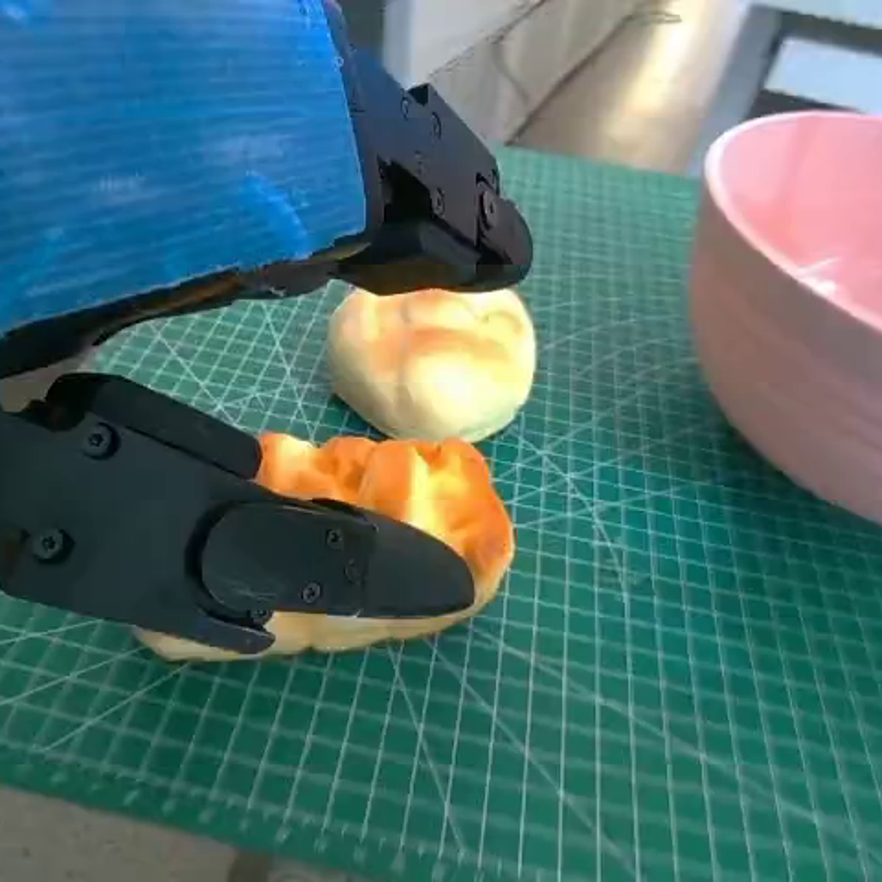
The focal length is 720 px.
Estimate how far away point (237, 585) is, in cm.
9.5
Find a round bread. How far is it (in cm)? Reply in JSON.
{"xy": [432, 366], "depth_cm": 24.7}
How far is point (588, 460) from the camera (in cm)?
27.2
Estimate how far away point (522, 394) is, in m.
0.263
